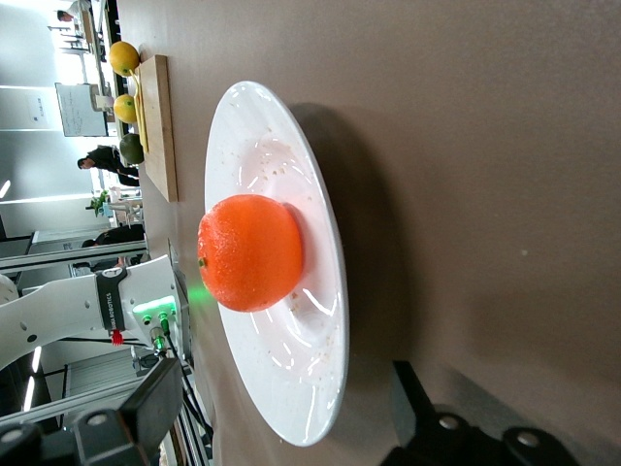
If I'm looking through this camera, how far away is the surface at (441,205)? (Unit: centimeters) 14.5
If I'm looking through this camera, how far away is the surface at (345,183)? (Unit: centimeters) 19.9
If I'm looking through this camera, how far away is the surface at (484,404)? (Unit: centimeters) 13.9
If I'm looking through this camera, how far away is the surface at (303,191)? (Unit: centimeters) 22.8
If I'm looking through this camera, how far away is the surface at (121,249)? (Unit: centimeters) 137.7
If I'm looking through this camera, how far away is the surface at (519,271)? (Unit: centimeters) 12.0
